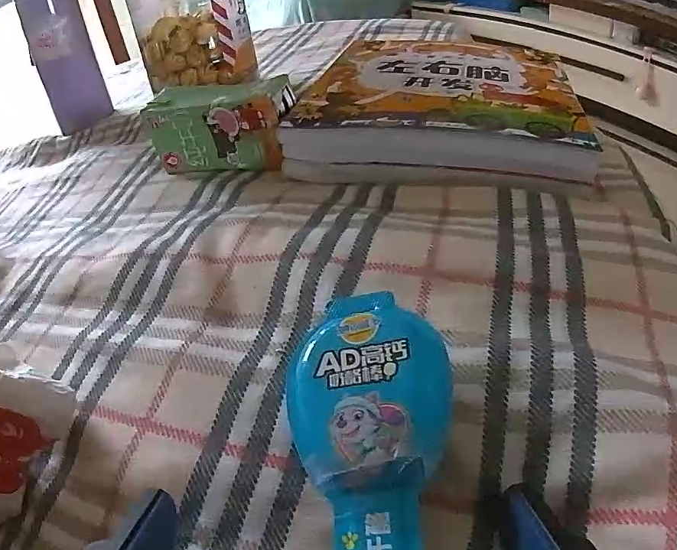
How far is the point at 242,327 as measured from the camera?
0.155m

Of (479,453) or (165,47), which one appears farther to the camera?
(165,47)

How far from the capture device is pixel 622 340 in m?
0.125

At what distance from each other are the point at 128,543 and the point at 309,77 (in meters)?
0.370

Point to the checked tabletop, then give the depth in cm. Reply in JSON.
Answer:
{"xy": [187, 315], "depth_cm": 16.5}

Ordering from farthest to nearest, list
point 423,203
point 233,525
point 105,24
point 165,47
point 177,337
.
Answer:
point 105,24 > point 165,47 > point 423,203 > point 177,337 > point 233,525

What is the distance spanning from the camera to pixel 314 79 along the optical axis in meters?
0.369

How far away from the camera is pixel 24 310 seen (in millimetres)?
190

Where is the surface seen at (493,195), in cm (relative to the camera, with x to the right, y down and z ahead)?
(6.6, -3.6, 19.5)

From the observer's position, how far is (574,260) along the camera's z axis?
15.7 centimetres

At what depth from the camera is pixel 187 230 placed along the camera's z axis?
20.8 cm

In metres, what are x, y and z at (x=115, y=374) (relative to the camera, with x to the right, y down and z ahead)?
(-0.077, 0.032, 0.148)

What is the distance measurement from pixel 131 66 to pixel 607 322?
2.363ft

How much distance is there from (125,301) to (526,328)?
0.150 metres

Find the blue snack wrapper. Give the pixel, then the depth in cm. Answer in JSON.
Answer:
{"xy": [374, 491], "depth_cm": 9.4}

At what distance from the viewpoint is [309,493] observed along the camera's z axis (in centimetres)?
10.9

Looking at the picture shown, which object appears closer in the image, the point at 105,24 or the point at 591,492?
the point at 591,492

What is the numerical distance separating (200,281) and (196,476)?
0.271ft

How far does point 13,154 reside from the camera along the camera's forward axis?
1.430 ft
